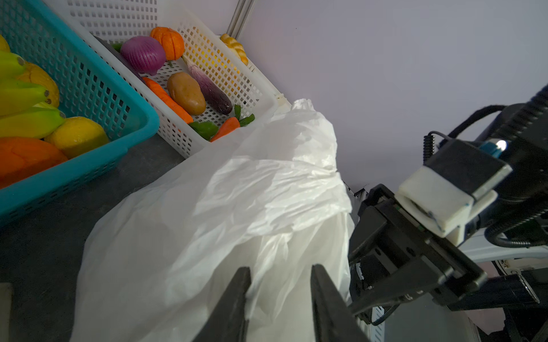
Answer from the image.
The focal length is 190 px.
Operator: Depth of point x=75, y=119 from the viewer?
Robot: 242 millimeters
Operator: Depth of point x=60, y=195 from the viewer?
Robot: 233 millimeters
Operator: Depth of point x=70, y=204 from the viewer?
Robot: 240 millimeters
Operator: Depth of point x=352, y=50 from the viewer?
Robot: 575 millimeters
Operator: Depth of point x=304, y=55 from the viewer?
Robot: 638 millimeters
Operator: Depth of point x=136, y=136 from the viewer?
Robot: 222 millimeters
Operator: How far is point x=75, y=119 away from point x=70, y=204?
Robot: 100 millimeters
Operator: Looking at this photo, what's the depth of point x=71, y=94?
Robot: 270 millimeters
